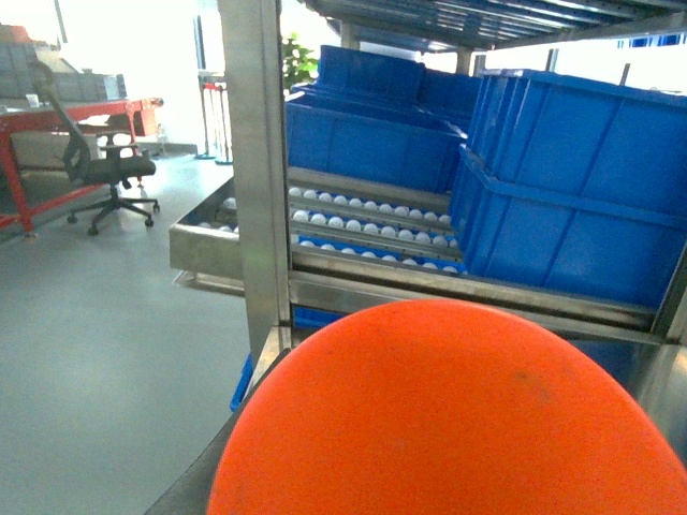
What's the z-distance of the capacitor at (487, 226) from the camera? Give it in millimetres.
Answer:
There isn't a capacitor in this view.
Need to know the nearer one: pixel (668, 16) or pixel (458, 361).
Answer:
Pixel (458, 361)
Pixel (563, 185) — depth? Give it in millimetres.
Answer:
649 mm
